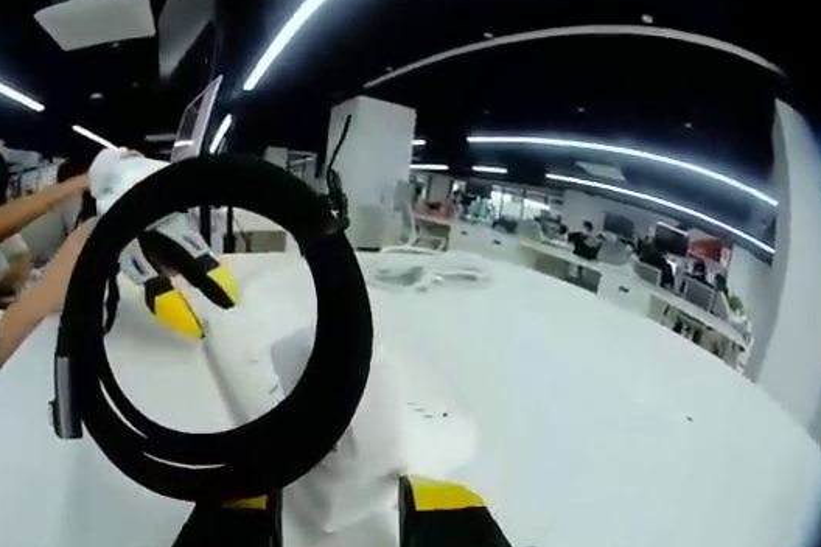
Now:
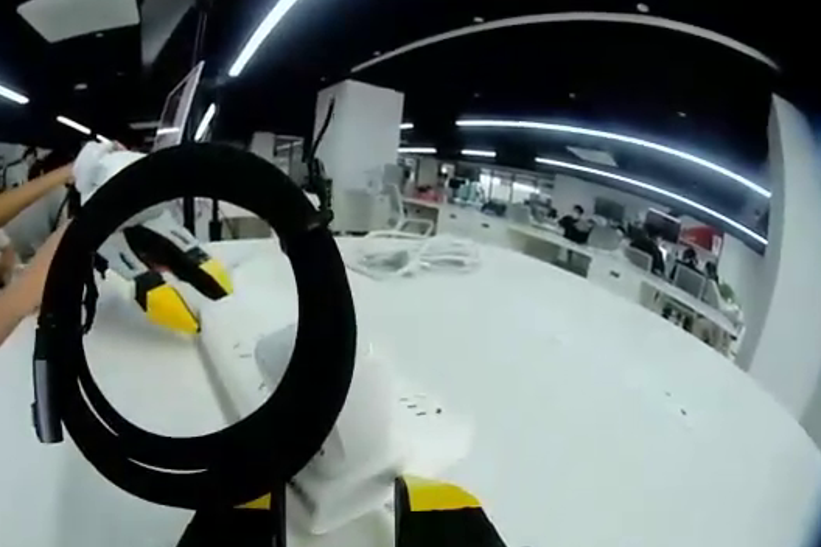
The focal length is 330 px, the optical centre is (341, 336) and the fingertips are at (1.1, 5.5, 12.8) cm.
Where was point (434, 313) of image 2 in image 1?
[447, 325]
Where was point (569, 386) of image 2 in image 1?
[577, 394]
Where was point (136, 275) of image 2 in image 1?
[145, 280]
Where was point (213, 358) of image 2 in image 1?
[221, 363]
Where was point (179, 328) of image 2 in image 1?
[187, 334]
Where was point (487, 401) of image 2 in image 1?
[496, 407]
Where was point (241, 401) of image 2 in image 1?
[250, 404]
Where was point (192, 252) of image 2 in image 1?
[202, 258]
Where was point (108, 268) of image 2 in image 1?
[119, 271]
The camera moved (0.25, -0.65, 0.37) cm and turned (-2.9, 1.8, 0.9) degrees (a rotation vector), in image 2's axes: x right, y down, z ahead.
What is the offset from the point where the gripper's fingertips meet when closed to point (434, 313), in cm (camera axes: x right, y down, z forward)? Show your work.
Same point in image 1: (447, 325)
Lens distortion: small
Without the rotation = (447, 325) rotated by (2.9, -1.8, -0.9) degrees = (436, 307)
Parallax in y = 307 - 313 = -6 px, too small to triangulate
Depth ≈ 36.2 cm
Right of the camera ≈ 10.6 cm
Down from the camera ≈ -2.6 cm
Offset = (right, down, depth) - fingertips = (10.6, -2.6, 36.2) - (1.1, 5.5, 12.8) = (9.5, -8.1, 23.4) cm
Would closing now pinch that exact spot? no
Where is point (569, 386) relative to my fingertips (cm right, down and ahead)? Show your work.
Same point in image 1: (577, 394)
Lens distortion: too large to triangulate
Depth ≈ 24.1 cm
Right of the camera ≈ 20.5 cm
Down from the camera ≈ 4.5 cm
Offset = (right, down, depth) - fingertips = (20.5, 4.5, 24.1) - (1.1, 5.5, 12.8) = (19.4, -1.0, 11.3) cm
Would closing now pinch that exact spot? no
